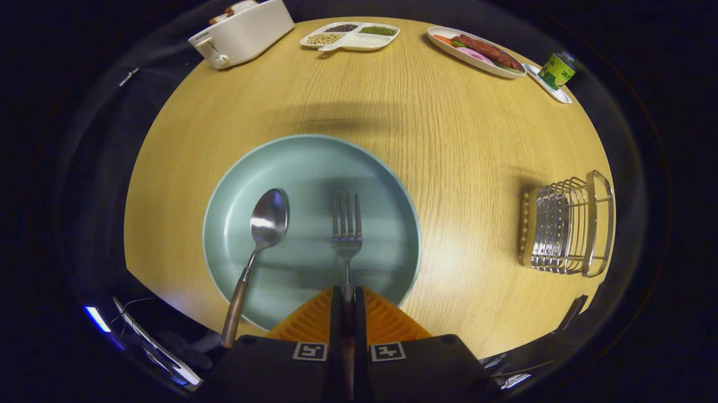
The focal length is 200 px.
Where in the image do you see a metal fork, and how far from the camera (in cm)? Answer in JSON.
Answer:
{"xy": [346, 229], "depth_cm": 17.6}

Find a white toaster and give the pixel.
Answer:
[242, 32]

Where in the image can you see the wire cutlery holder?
(569,226)

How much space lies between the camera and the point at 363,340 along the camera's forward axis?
2.85 inches

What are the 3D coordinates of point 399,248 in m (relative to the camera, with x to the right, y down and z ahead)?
(0.036, 0.047, 0.169)

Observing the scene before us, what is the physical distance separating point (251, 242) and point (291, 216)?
5.5 cm

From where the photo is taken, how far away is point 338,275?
175 millimetres

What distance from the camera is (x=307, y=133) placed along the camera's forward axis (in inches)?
8.39

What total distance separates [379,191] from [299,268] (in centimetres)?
11.3

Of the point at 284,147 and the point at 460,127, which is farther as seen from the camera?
the point at 460,127

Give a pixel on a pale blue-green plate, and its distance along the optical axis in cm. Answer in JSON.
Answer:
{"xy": [378, 186], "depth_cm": 17.9}

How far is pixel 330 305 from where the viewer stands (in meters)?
0.109

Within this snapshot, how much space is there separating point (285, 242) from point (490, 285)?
221mm

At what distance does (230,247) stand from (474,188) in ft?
0.880

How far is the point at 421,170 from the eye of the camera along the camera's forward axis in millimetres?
194

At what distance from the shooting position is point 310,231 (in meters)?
0.185

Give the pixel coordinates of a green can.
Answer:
(556, 71)

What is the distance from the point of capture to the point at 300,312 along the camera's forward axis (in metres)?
0.097

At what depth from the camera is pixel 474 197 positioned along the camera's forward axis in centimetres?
18.4

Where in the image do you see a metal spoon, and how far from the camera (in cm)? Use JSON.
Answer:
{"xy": [267, 219], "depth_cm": 18.2}

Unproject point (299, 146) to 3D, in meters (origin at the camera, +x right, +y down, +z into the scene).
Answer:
(-0.055, -0.060, 0.178)

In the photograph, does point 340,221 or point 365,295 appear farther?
point 340,221

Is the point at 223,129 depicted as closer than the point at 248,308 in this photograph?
No
